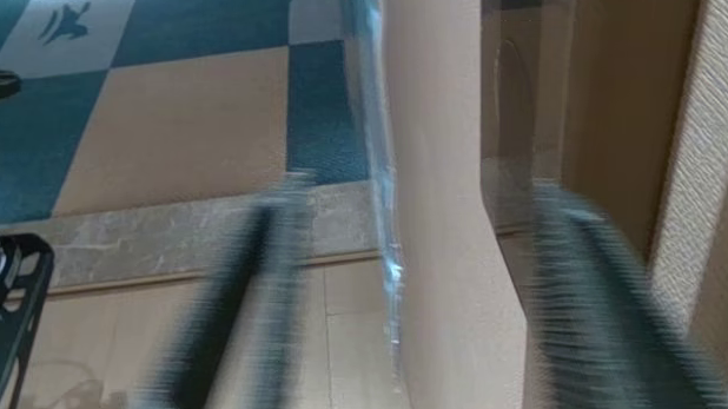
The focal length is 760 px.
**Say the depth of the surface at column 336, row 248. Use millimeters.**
1535 millimeters

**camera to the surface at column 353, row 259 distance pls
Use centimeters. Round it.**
151 centimeters

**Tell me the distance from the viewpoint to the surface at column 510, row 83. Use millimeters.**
174 millimeters

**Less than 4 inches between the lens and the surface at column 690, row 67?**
nope

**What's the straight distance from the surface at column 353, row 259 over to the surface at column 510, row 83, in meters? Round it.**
1.34 meters

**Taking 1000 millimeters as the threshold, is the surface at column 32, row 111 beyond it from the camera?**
yep

